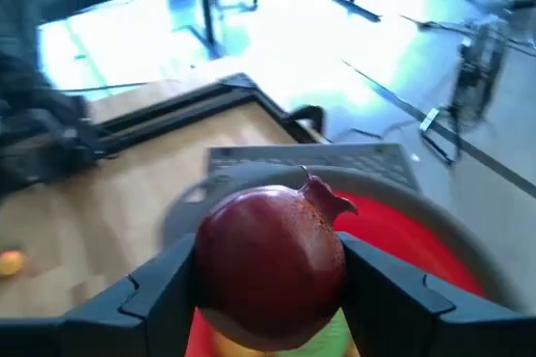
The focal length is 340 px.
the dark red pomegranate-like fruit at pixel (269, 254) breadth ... 4.0 centimetres
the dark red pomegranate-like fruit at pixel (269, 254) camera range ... 8.2 centimetres
